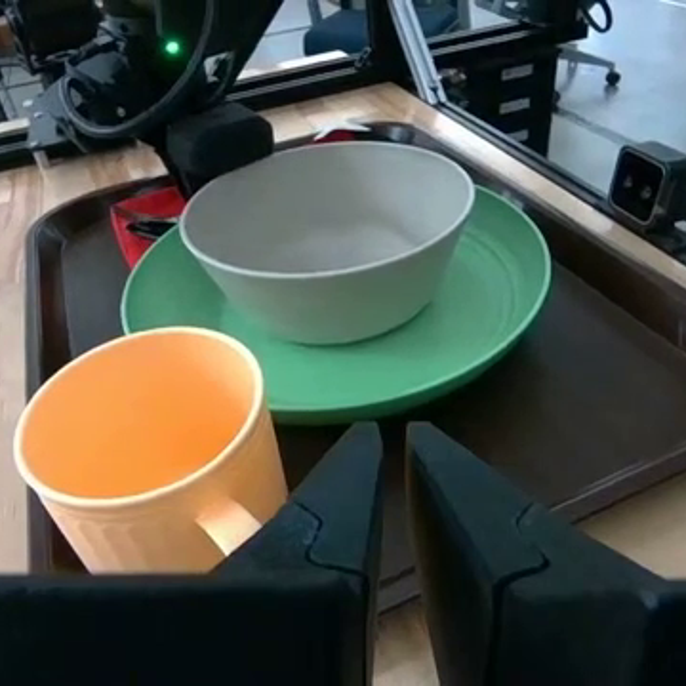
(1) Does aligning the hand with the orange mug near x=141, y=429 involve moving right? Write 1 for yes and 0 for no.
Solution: 0
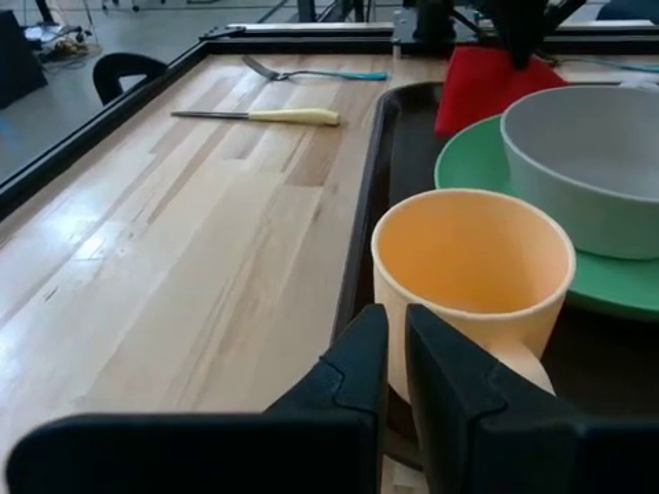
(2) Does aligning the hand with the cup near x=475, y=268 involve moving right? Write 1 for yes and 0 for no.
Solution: 1
